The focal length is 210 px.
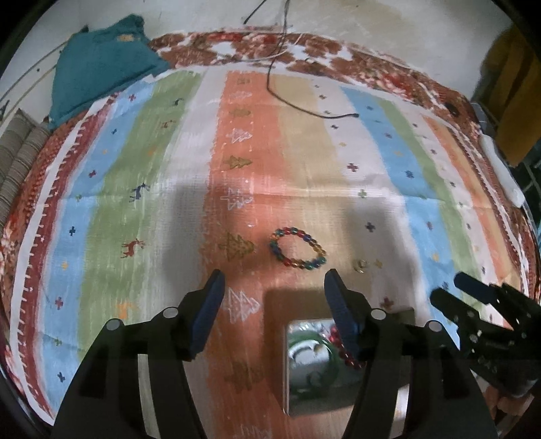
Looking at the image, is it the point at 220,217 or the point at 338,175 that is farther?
the point at 338,175

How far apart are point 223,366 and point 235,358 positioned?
0.016 metres

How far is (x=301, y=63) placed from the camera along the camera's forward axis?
0.525 metres

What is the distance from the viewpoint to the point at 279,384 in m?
0.176

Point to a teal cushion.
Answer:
(101,68)

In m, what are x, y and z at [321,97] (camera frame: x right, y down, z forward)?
(0.116, -0.307, 0.432)

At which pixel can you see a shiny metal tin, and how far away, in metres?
(314, 368), 0.189 metres

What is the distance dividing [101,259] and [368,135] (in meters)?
0.529

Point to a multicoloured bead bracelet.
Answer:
[298,249]

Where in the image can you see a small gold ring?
[360,265]

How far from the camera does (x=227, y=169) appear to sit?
0.291m

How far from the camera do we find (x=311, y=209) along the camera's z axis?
0.934 feet

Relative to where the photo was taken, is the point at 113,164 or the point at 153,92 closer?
the point at 113,164

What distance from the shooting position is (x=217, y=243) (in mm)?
240

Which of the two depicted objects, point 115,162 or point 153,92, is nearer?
point 115,162

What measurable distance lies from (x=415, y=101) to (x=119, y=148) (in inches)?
38.08

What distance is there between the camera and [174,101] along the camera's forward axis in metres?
0.357

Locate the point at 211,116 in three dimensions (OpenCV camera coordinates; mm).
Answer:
(-117, -201, 343)

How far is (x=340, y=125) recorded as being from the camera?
15.33 inches

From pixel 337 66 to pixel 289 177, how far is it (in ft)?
1.902

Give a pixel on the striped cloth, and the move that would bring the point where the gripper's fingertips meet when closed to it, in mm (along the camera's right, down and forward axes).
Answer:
(169, 203), offset (-140, -61, 122)

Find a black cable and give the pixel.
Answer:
(325, 117)

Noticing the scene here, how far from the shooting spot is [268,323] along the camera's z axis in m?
0.207
